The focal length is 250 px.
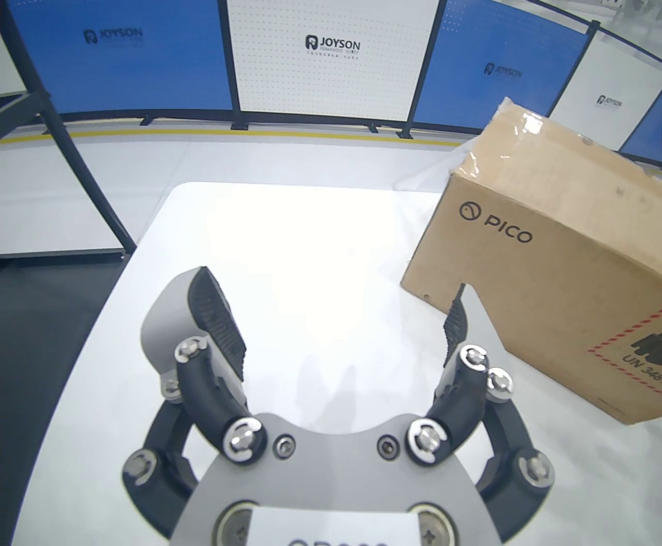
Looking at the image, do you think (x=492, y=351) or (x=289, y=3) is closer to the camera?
(x=492, y=351)

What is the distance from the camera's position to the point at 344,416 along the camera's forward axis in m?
0.227

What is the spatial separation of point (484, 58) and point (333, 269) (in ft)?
8.552

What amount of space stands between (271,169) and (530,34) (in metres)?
2.328

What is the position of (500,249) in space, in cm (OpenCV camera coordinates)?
(14.8, -2.1, 22.1)

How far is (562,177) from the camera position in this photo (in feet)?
0.668

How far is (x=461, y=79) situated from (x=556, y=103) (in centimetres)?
111.4

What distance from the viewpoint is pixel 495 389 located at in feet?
0.253

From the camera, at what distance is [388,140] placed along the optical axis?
214.1 cm

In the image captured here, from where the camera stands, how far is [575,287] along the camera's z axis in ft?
0.658

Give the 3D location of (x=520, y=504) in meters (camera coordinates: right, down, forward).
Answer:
(0.049, 0.063, 0.060)

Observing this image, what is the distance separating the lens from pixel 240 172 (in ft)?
5.105

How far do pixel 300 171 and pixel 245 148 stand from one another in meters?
0.504

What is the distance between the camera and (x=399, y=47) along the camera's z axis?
5.809 ft

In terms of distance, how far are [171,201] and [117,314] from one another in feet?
0.691

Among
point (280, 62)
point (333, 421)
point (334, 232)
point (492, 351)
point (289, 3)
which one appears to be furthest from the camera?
point (280, 62)

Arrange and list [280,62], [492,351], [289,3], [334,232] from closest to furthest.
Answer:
[492,351] < [334,232] < [289,3] < [280,62]

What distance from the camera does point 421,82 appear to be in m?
1.973

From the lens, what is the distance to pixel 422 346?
11.07 inches

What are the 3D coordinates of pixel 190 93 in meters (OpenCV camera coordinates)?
(-1.094, -1.328, 1.743)

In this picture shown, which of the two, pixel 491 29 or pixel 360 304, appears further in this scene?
pixel 491 29

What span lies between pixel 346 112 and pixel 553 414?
240.0 centimetres

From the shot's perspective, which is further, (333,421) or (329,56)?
(329,56)
